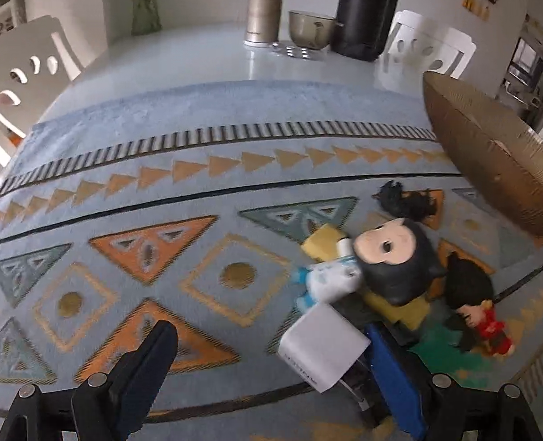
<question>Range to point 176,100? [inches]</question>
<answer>10.6 inches</answer>
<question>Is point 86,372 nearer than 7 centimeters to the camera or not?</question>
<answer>no</answer>
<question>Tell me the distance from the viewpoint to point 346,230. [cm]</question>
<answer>16.9 centimeters</answer>
